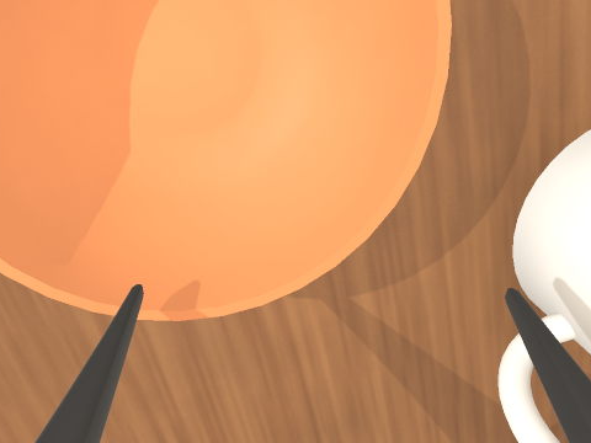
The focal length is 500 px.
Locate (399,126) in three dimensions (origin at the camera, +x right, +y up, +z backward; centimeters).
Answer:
(2.6, 2.4, -12.8)

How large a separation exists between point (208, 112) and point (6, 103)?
0.055 m

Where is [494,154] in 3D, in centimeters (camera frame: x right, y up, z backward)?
(6.9, 2.3, -18.0)

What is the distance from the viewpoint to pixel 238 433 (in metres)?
0.211

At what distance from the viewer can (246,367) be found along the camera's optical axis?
19.8 centimetres

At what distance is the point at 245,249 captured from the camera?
0.145 metres

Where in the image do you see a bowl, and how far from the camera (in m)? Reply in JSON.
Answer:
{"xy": [161, 138], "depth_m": 0.155}

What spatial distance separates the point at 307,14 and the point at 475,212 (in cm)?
9.5

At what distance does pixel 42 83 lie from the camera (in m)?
0.139

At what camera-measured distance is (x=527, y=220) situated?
186mm

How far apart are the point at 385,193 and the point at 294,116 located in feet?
0.143

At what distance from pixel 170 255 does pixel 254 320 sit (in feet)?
0.189

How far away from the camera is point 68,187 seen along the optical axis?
0.141m

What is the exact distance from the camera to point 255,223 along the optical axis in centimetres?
15.0

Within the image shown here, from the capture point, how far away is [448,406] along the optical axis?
22.3 cm
